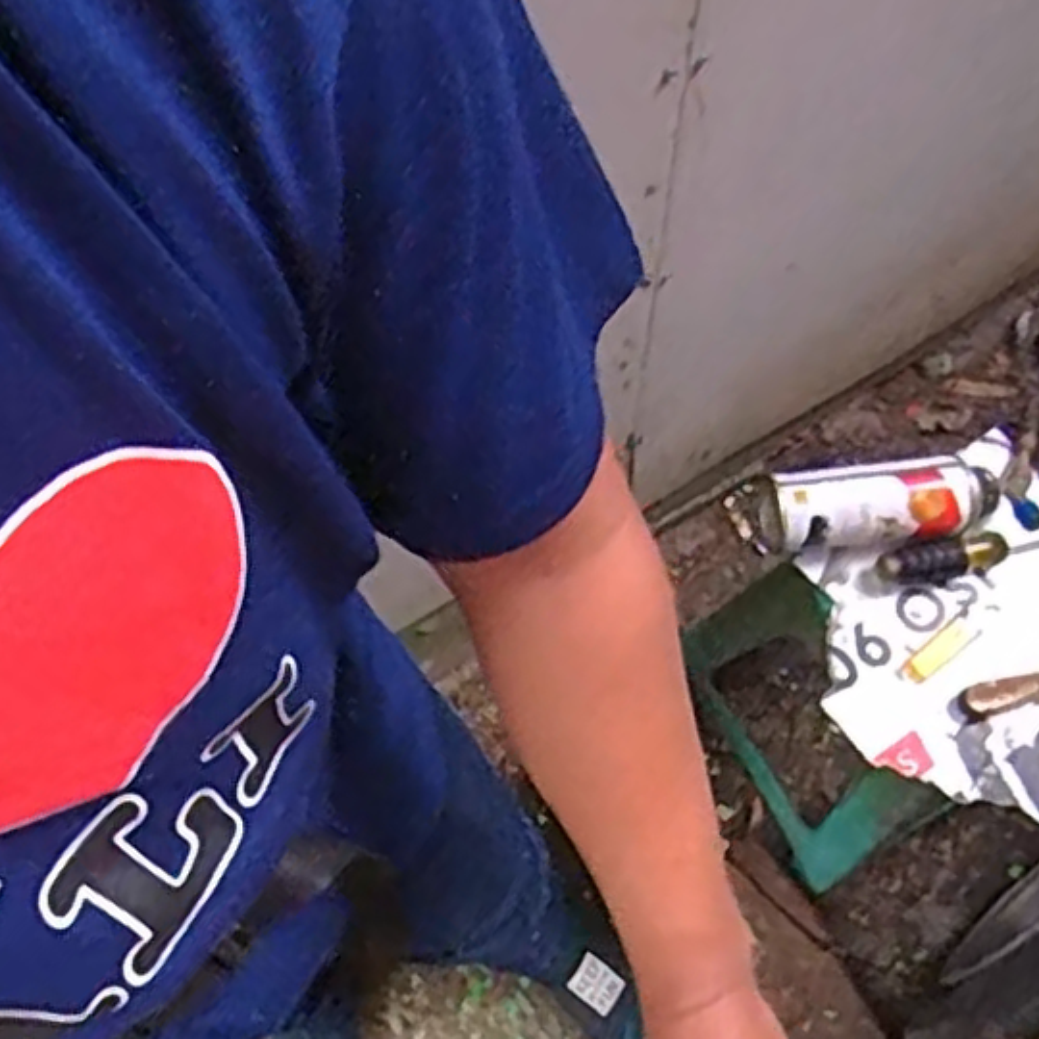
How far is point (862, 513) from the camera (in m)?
0.894
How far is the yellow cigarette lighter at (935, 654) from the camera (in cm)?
91.2
